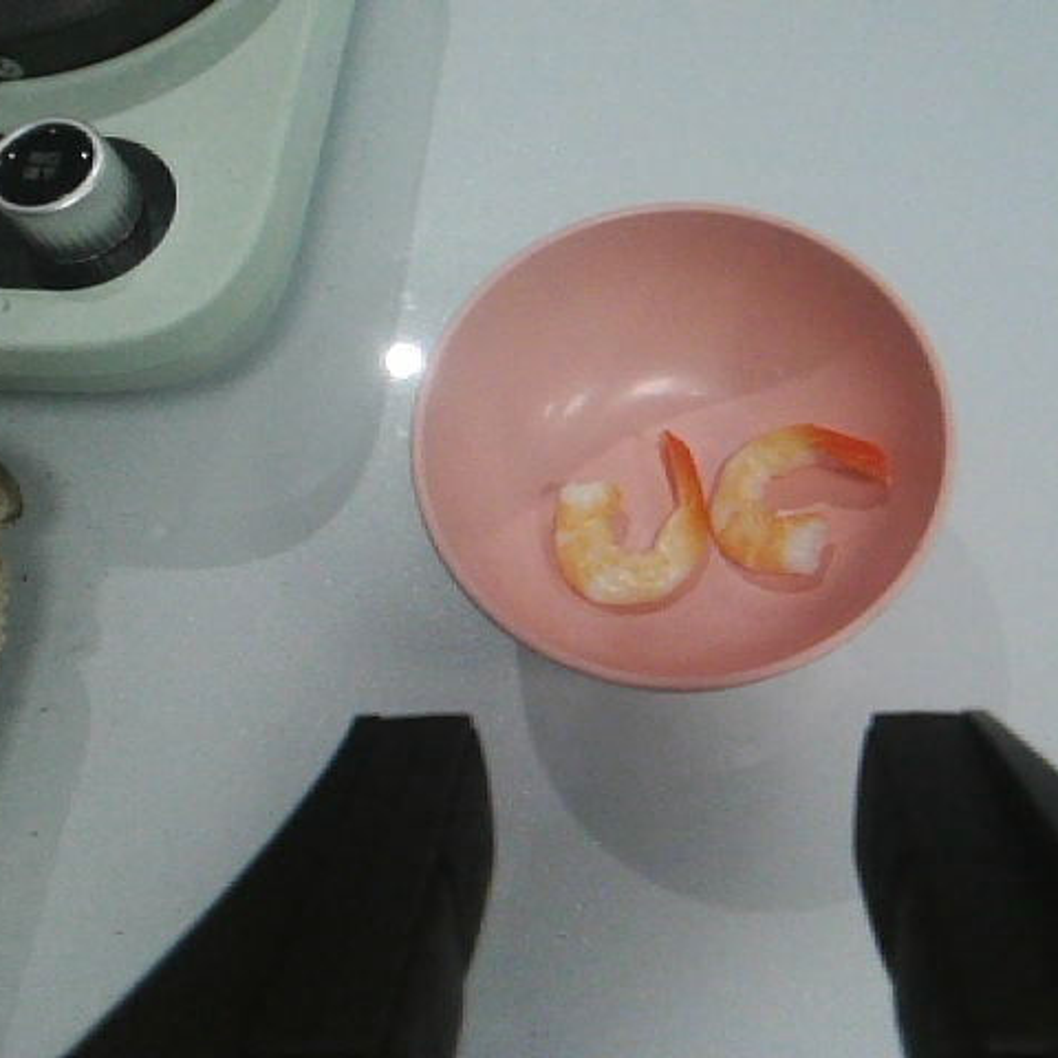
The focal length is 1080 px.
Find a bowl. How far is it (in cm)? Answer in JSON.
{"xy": [715, 325], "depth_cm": 32.5}
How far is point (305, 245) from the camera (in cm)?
37.1
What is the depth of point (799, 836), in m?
0.291
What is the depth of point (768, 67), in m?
0.398
